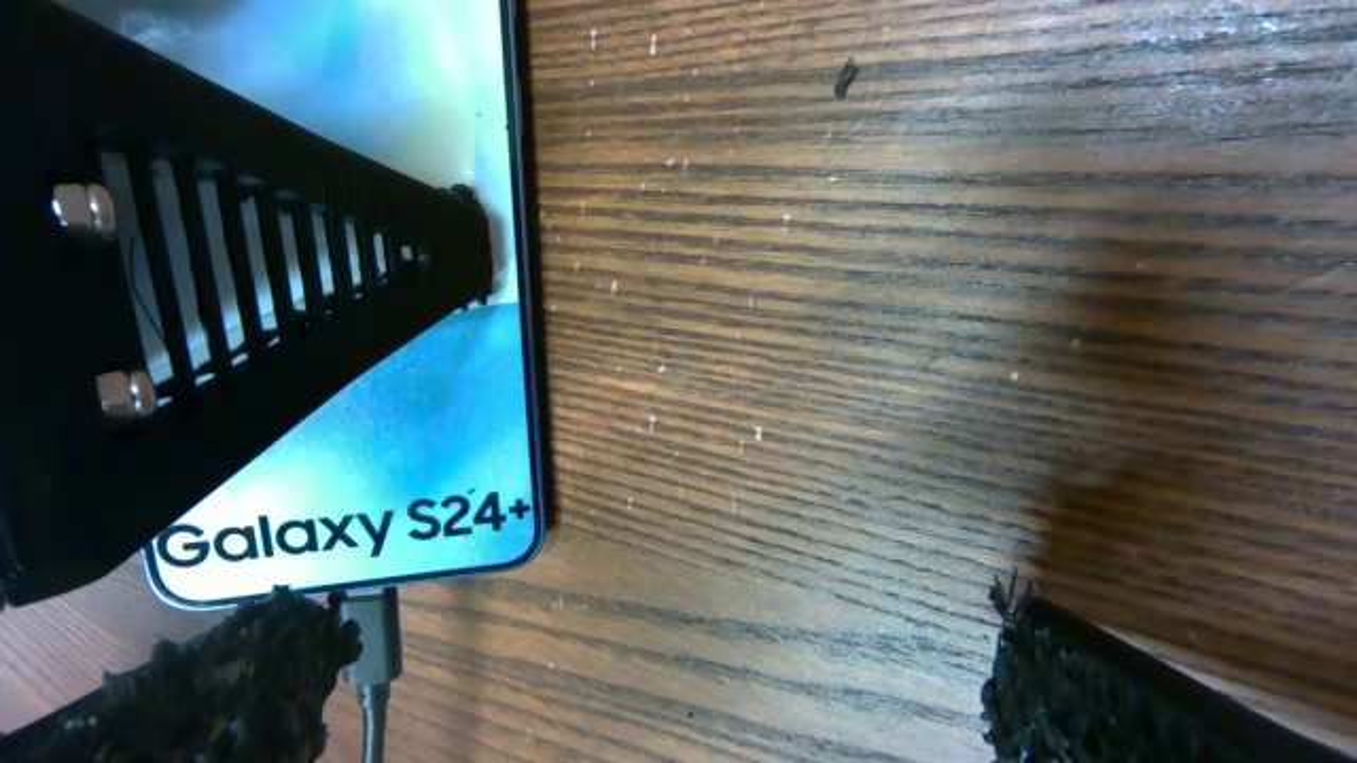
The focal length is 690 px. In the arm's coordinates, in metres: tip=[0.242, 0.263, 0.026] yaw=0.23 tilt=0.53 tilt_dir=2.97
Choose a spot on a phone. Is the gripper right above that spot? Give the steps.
Phone: at (393, 497)
Spot straight below the gripper: (769, 527)
Error right in the picture ≈ -0.076 m
Error up in the picture ≈ -0.002 m
Picture right, in the arm's axes = (cos(yaw), sin(yaw)) = (cos(0.23), sin(0.23)) = (0.974, 0.228)
Picture up, in the arm's axes = (-sin(yaw), cos(yaw)) = (-0.228, 0.974)
Move = error right · picture right + error up · picture up = -0.076 · (0.974, 0.228) + (-0.002) · (-0.228, 0.974) = (-0.074, -0.019) m
Target = tip + move = (0.242, 0.263) + (-0.074, -0.019) = (0.168, 0.244) m
Distance to move = √((-0.074)² + (-0.019)²) = 0.076 m
Lined up (within 0.02 m)? 0.076 ≥ 0.02, so no
